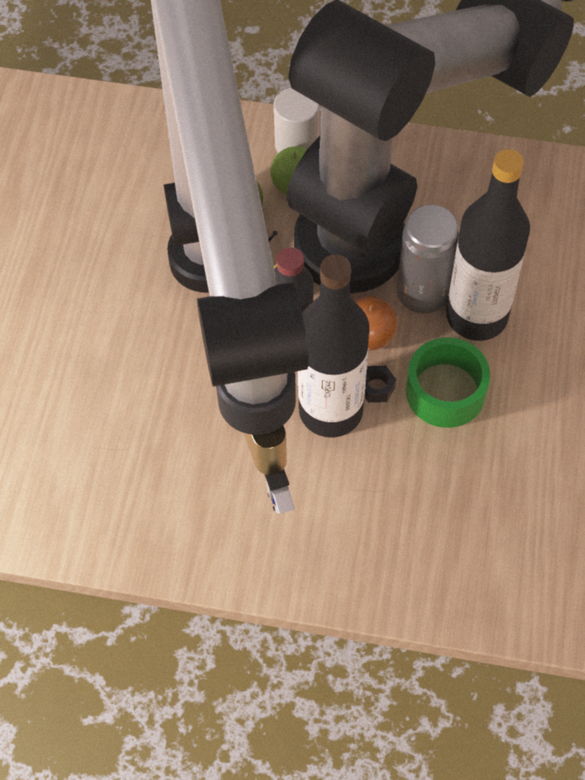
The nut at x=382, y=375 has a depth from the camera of 1.64 m.
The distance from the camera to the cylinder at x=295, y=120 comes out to 1.73 m.
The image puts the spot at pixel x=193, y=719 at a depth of 2.08 m.
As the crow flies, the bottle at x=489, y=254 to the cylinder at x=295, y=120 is 0.36 m.
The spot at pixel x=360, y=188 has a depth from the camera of 1.57 m.
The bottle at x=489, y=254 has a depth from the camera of 1.52 m.
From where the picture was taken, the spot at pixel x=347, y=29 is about 1.42 m away.
